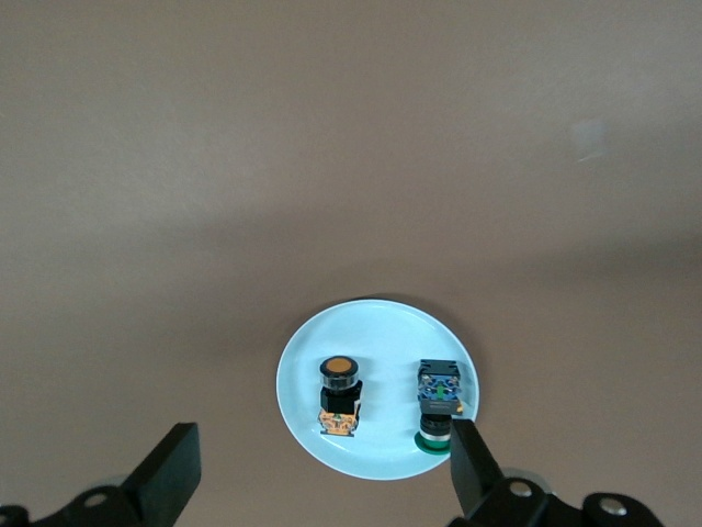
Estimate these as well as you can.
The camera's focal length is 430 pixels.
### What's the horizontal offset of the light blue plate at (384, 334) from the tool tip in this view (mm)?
37 mm right

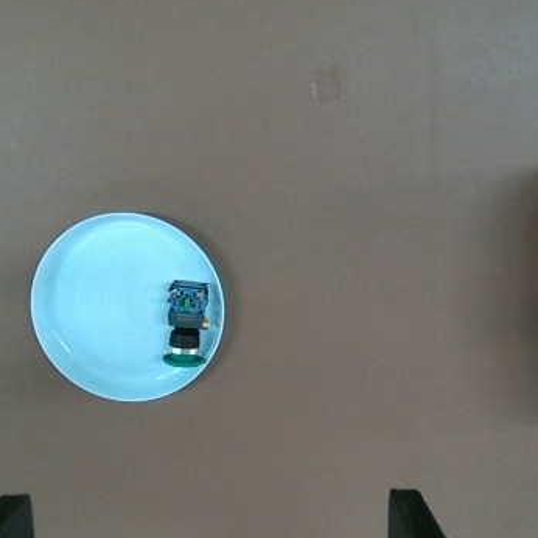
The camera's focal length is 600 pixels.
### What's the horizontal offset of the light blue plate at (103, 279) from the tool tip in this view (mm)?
133 mm left

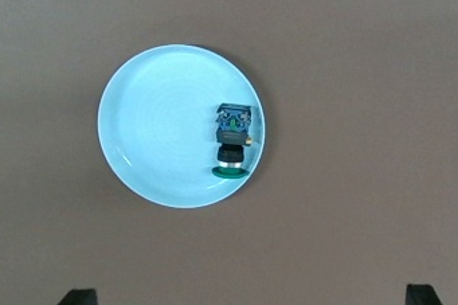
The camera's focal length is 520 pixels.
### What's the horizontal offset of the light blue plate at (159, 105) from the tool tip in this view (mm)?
133 mm left

